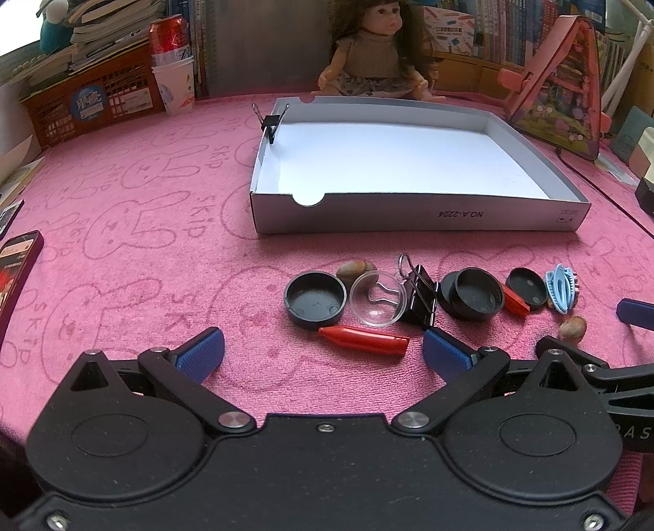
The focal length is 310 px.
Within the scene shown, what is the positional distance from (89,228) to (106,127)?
1.301 feet

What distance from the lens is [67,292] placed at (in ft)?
0.567

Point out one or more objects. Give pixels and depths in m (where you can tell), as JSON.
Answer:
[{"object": "clear dome", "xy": [378, 298]}, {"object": "black lid", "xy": [474, 293], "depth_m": 0.168}, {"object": "black cap", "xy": [315, 300], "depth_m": 0.168}, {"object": "shallow white box", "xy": [409, 217], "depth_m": 0.206}, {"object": "black binder clip", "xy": [421, 294], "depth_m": 0.162}, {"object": "phone", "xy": [16, 270]}]

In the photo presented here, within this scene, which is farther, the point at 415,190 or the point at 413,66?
the point at 413,66

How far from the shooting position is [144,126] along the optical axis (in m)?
0.422

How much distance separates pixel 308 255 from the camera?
0.660ft

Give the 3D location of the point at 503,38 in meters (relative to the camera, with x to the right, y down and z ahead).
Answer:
(0.391, -0.484, 0.454)

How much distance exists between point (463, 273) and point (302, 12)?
533mm

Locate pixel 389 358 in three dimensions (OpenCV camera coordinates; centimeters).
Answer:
(3.3, 5.2, 15.0)

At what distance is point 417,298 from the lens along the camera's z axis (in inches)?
6.25

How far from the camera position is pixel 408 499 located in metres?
0.038

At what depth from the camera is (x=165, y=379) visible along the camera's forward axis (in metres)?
0.072

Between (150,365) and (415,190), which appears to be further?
(415,190)

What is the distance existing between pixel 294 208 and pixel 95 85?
58.1 centimetres

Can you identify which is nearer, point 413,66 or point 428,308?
point 428,308

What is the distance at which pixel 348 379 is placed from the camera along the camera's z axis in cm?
14.2

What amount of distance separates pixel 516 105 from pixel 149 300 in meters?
0.559

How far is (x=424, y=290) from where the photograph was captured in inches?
6.55
